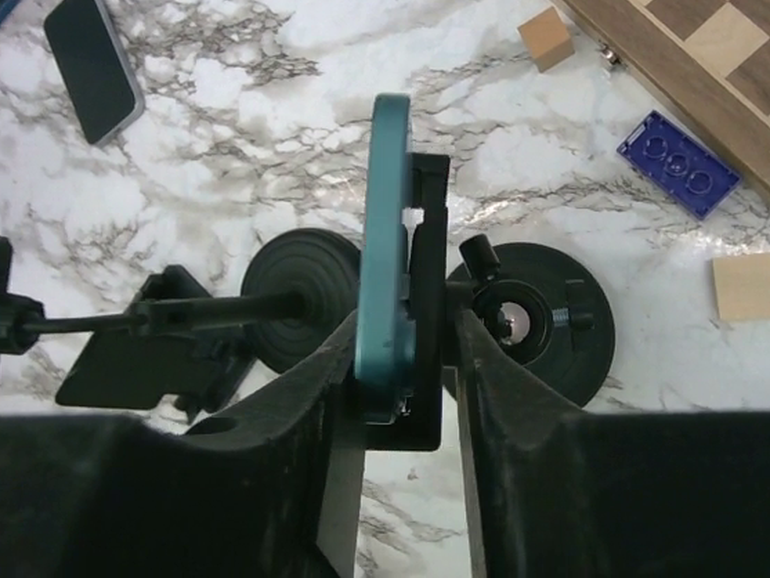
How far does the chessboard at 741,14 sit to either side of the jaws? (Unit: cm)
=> Estimate: 17.4 cm right.
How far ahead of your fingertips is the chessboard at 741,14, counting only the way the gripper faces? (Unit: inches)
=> 8.0 in or so.
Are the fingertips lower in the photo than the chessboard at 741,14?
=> Yes.
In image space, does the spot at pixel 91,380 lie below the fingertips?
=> Yes.
